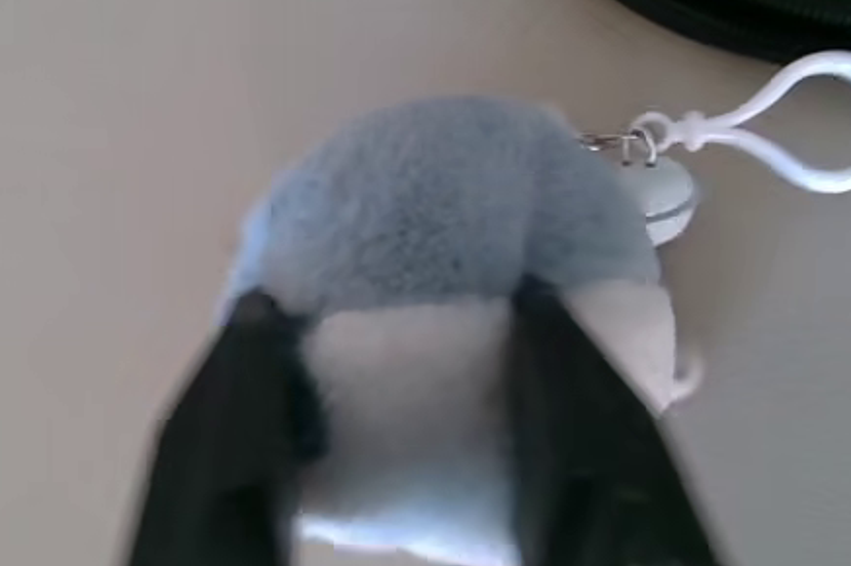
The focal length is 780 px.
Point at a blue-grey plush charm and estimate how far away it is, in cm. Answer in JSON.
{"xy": [401, 235], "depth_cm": 11.3}
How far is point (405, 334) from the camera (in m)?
0.109
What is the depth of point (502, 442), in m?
0.105
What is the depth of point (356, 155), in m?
0.122
